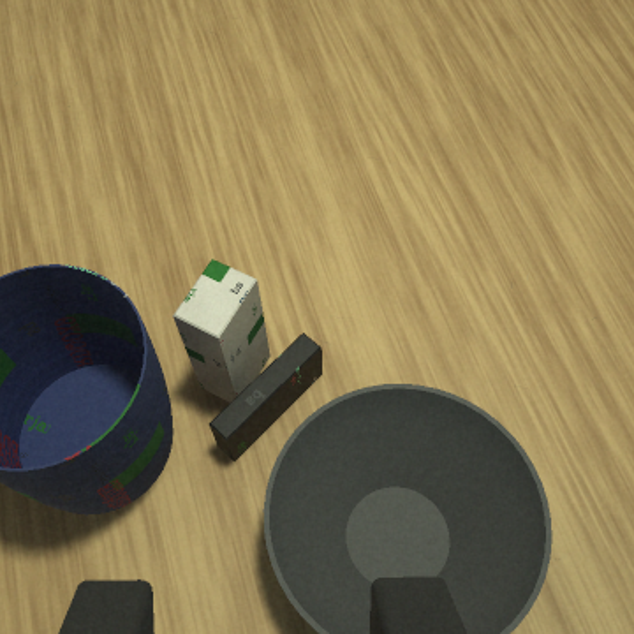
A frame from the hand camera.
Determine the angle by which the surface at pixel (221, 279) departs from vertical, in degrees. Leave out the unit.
90
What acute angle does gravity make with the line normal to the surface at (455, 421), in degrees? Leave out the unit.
58
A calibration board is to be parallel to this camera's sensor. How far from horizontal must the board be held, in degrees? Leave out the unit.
28
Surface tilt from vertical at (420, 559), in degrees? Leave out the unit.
90
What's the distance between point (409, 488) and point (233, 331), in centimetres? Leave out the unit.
11.4
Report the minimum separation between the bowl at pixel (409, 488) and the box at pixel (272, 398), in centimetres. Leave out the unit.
2.6
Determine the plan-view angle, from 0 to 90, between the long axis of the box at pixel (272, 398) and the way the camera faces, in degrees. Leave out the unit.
45
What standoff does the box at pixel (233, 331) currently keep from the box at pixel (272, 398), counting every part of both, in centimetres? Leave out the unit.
0.7
